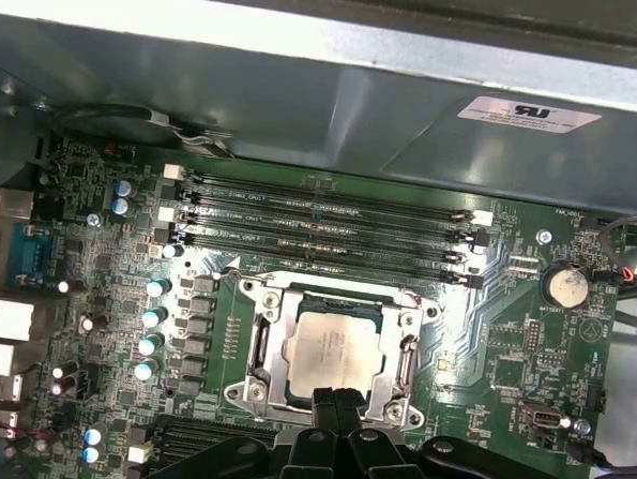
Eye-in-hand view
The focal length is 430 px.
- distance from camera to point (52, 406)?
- Somewhere near 20.8 centimetres.
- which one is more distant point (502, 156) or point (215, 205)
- Point (215, 205), it's more distant.
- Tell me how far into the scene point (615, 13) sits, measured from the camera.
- It's about 6.8 centimetres away.
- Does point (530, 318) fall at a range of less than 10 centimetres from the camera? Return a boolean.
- False
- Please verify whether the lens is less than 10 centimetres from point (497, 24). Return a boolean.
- True
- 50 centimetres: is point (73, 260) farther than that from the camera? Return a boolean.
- False
